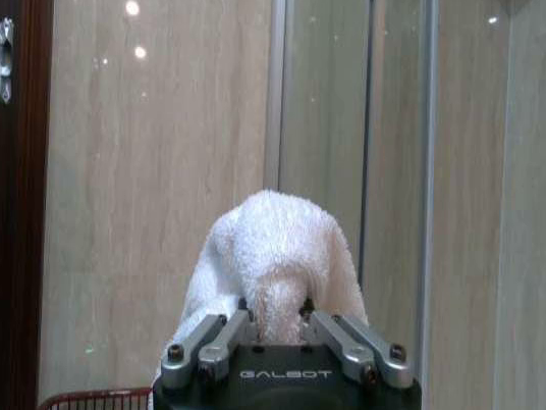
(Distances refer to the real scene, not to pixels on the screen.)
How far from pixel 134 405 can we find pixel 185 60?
0.61m

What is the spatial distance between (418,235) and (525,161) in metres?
0.89

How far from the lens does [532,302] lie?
1.04 metres

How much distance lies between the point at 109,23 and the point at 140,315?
504mm

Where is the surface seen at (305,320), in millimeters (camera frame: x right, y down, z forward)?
(16, 44, 169)

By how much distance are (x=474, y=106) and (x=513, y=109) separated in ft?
0.46

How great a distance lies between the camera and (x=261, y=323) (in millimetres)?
166

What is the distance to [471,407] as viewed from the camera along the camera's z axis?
1103 mm

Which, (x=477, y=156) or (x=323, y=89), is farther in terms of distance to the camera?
(x=477, y=156)

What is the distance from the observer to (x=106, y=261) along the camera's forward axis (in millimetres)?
727

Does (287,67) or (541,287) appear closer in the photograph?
(287,67)

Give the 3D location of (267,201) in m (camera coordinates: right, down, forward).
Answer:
(-0.004, -0.002, 0.202)

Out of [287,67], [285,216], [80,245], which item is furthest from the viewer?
[287,67]

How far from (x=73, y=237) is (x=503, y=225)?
1283 mm

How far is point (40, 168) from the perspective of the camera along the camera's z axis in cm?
66.2

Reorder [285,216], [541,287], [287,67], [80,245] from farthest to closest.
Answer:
1. [541,287]
2. [287,67]
3. [80,245]
4. [285,216]

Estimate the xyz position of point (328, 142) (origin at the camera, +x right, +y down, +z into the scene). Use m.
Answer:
(0.149, -0.128, 0.896)

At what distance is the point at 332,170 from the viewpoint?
89.0 centimetres

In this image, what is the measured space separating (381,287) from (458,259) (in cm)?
30.3

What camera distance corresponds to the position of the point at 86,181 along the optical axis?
0.71 metres

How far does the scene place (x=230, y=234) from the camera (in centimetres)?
20.9

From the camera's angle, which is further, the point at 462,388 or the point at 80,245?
the point at 462,388

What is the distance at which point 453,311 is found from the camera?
1.08 metres
